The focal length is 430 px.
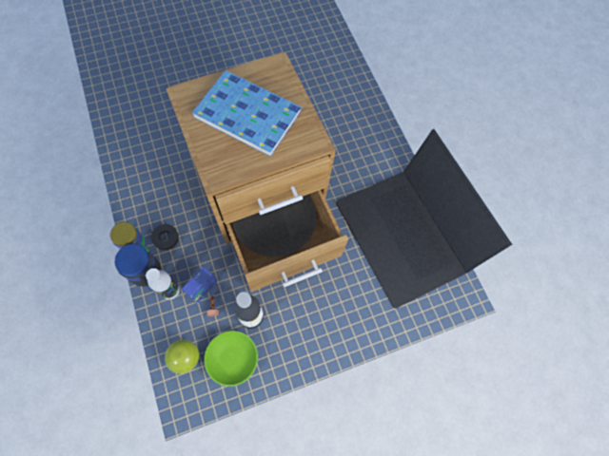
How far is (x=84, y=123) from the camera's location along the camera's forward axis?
2200 millimetres

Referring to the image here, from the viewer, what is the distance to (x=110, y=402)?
68.71 inches

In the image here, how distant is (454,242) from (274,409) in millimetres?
1054

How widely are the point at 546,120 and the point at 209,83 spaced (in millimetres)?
2030

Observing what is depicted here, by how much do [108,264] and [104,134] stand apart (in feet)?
2.739

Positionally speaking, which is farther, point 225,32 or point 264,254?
point 225,32

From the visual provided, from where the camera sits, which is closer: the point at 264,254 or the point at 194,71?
the point at 264,254

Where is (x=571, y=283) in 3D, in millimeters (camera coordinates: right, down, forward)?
(1233, 257, 2001)

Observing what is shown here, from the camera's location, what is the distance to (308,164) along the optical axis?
94.3 cm

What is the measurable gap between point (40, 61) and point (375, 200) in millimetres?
2116

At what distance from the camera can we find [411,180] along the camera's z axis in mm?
1256

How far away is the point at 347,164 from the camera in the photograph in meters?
1.295

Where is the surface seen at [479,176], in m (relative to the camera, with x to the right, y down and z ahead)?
(0.880, -0.261, 2.183)

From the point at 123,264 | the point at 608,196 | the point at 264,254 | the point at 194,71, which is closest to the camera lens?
the point at 123,264

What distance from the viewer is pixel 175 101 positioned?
0.973 m

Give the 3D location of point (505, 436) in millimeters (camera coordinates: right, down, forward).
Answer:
(817, 848, 1759)

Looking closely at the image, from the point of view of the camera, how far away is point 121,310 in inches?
73.88

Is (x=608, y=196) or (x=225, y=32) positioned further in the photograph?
(x=608, y=196)

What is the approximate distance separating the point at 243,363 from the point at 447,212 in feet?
2.165

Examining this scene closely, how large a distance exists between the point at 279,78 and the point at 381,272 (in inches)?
22.10

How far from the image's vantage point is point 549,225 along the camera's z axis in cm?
210.2

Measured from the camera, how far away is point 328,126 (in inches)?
52.76

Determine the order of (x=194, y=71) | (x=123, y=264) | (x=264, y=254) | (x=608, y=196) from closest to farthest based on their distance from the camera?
1. (x=123, y=264)
2. (x=264, y=254)
3. (x=194, y=71)
4. (x=608, y=196)
